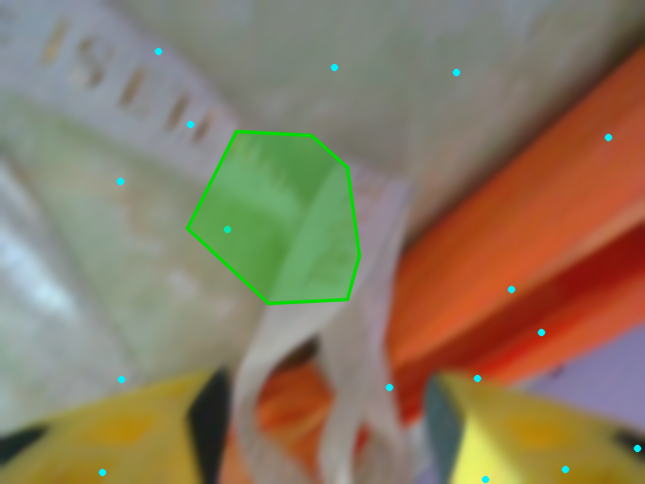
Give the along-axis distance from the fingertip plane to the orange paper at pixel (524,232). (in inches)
3

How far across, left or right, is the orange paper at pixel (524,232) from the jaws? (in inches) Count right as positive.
+3

